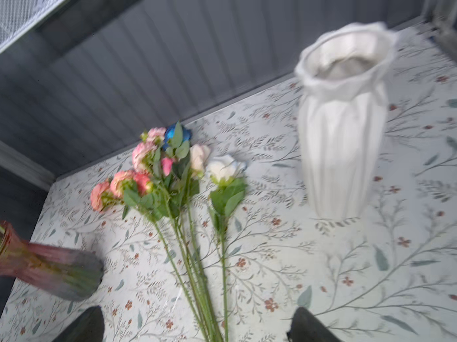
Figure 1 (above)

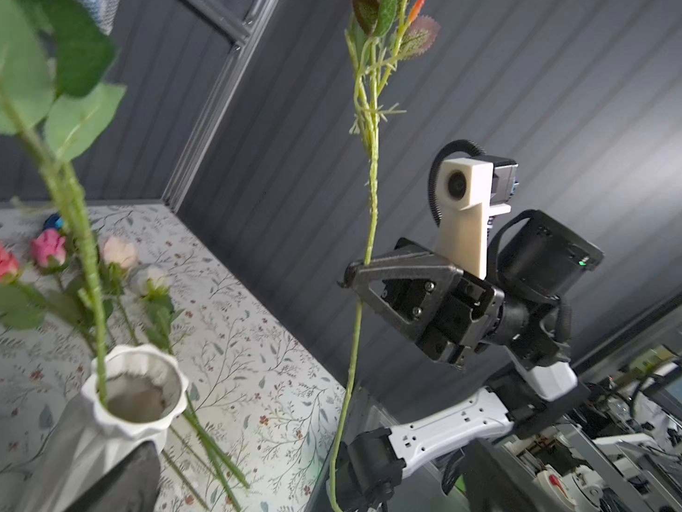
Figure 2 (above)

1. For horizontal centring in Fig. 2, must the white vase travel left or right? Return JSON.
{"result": "right"}
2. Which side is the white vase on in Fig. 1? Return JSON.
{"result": "right"}
